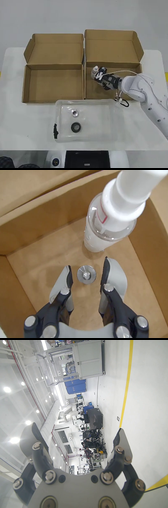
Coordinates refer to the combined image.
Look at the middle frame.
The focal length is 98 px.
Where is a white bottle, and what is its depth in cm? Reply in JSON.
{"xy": [110, 221], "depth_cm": 6.2}
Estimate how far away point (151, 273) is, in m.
0.166
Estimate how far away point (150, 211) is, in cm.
11.3
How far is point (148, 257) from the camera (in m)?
0.154
